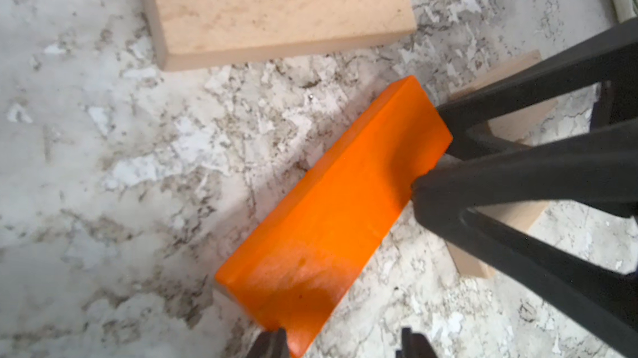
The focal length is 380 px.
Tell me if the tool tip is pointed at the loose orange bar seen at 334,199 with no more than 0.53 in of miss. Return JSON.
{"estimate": false}

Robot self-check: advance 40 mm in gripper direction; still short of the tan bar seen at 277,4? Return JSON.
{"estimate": true}

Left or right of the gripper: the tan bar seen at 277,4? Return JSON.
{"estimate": "left"}

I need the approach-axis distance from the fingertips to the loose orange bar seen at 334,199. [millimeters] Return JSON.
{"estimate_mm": 25}

